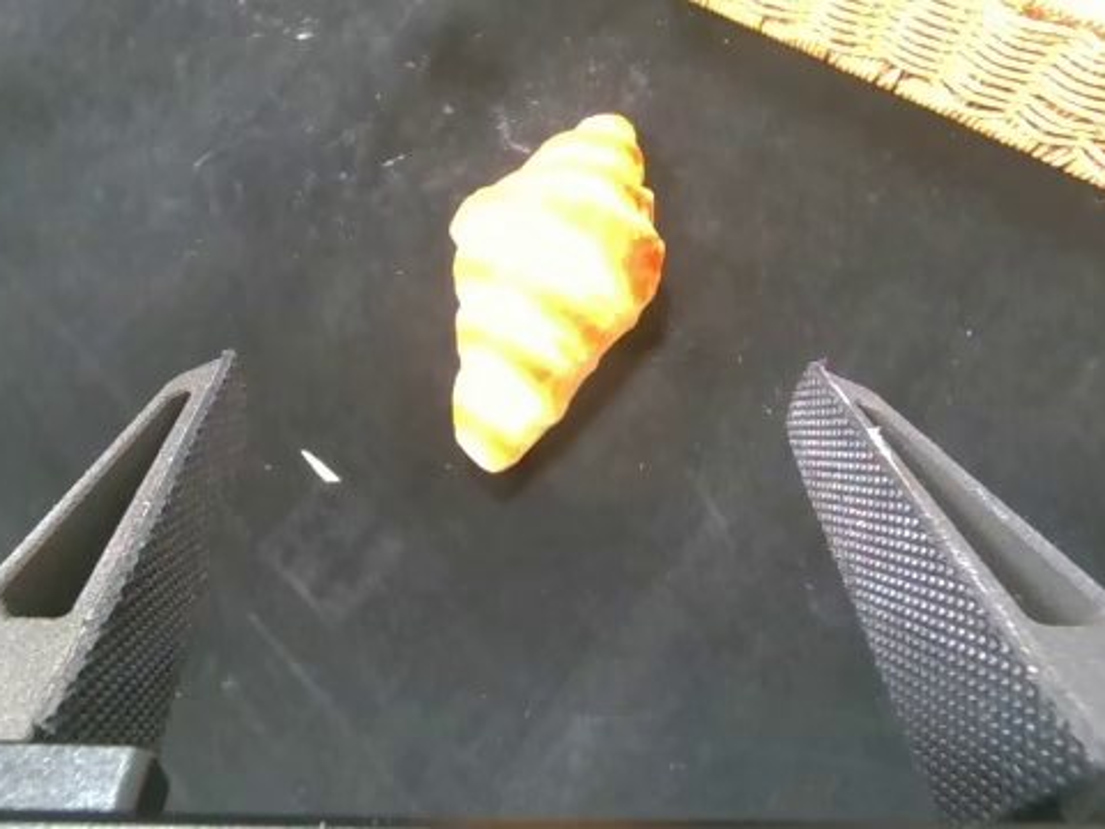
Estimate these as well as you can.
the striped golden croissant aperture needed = 8 cm
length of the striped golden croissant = 12 cm
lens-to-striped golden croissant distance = 27 cm
